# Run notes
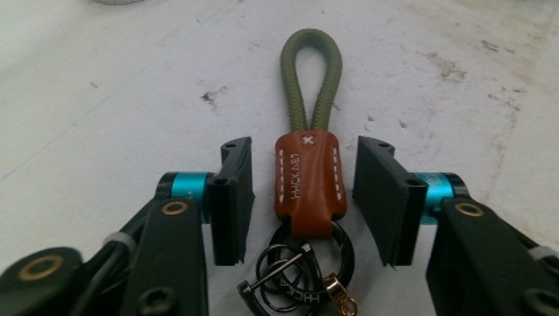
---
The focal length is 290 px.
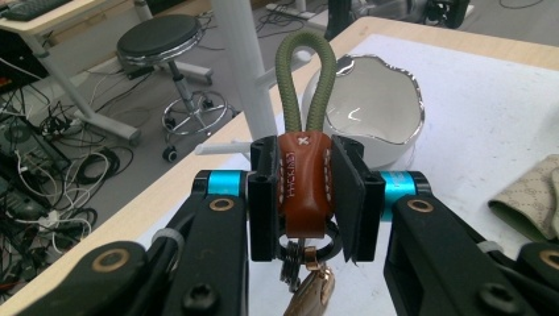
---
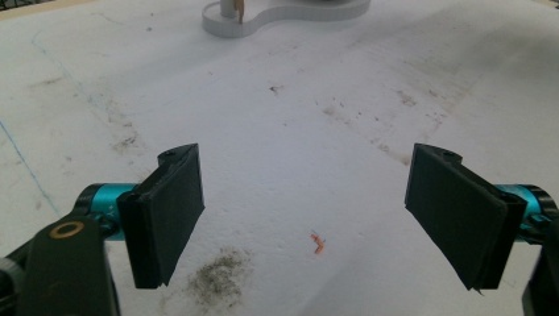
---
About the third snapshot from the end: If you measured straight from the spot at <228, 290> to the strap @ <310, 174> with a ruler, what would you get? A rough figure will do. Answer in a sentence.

The distance from the spot at <228, 290> to the strap @ <310, 174> is 0.05 m.

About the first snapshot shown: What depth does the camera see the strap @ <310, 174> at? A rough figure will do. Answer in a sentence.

The distance between the lens and the strap @ <310, 174> is 0.10 m.

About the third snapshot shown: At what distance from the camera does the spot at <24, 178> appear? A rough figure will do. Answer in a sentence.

The camera is separated from the spot at <24, 178> by 0.16 m.

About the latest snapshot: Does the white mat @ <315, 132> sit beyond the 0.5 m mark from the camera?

no

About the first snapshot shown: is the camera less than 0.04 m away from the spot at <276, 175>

no

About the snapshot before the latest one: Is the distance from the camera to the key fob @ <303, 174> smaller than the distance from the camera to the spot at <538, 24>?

yes

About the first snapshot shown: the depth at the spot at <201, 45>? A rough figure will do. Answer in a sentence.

The distance from the camera to the spot at <201, 45> comes out to 0.15 m.

